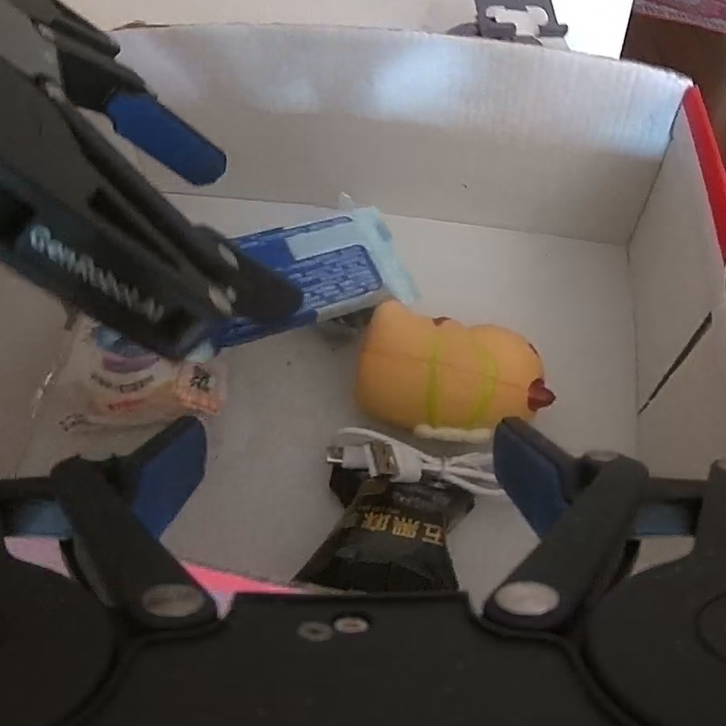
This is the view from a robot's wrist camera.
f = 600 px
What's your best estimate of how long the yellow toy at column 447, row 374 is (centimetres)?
7.6

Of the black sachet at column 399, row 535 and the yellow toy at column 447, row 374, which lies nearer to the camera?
black sachet

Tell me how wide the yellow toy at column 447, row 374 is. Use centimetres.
4.4

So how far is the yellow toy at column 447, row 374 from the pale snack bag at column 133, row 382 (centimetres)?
11.7

